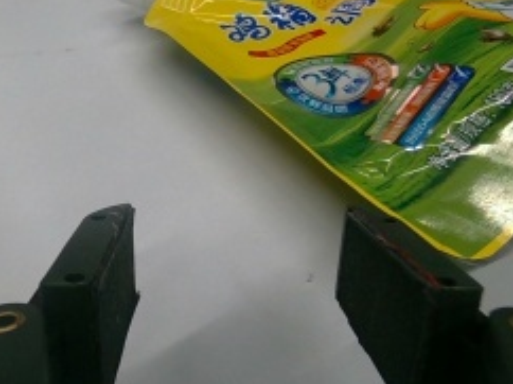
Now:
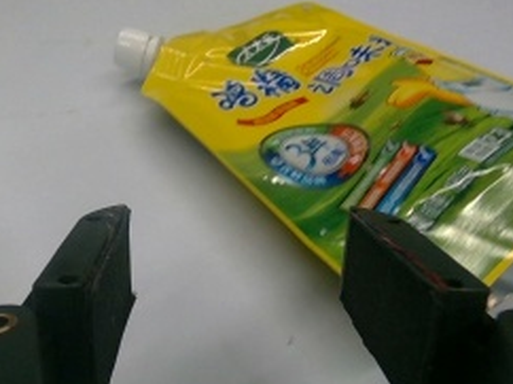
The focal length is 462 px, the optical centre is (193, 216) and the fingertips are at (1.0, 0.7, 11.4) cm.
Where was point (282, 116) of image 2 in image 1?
[297, 47]
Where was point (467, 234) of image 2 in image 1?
out of view
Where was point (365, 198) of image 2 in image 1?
[393, 123]
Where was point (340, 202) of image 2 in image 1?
[364, 129]
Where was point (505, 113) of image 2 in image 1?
out of view
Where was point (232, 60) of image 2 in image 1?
out of view
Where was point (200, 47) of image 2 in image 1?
out of view
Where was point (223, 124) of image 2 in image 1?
[234, 55]
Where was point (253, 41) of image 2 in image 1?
out of view
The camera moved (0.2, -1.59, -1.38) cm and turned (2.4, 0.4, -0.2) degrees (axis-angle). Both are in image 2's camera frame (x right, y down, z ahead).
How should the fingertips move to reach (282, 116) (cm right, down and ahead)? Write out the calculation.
In image 1: (297, 47)
Lens distortion: small
With the camera's turn undone = (297, 47) rotated by (-2.4, -0.4, 0.2) degrees = (293, 69)
Shift in y = 69 - 116 = -47 px
Pixels from centre = 69 - 216 = -147 px
Depth = (focal length * move down - pixels from centre * move ahead) / shift = (462 * (-1.59) - (-147) * (-1.38)) / (-47) = (-734.58 - 202.86) / (-47) = -937.44 / (-47) = 19.9 cm
Right of the camera = (x - centre x) * depth / focal length = (282 - 193) * 19.9 / 462 = 3.8 cm
Down from the camera = (y - centre y) * depth / focal length = (116 - 216) * 19.9 / 462 = -4.3 cm
Offset = (right, down, depth) - fingertips = (3.8, -4.3, 19.9) - (1.0, 0.7, 11.4) = (2.8, -5.0, 8.5) cm
Is that point where the fingertips would close? no
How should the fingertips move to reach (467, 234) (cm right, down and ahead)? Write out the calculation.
In image 1: out of view, so can't triangulate
Depth by eye ≈ 13.0 cm
Right of the camera = (x - centre x) * depth / focal length = (467 - 193) * 13.0 / 462 = 7.7 cm
Down from the camera = (y - centre y) * depth / focal length = (234 - 216) * 13.0 / 462 = 0.5 cm
Offset = (right, down, depth) - fingertips = (7.7, 0.5, 13.0) - (1.0, 0.7, 11.4) = (6.7, -0.2, 1.6) cm
Is that point where the fingertips would close? no
